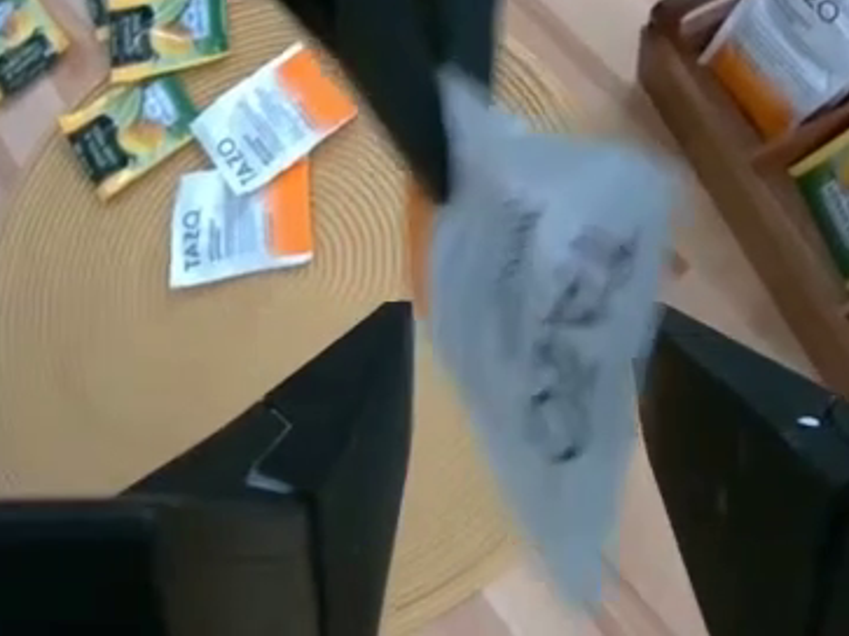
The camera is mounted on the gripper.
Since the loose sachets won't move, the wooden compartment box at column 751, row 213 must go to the left in the image to meet it.
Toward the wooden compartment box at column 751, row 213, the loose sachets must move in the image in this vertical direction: down.
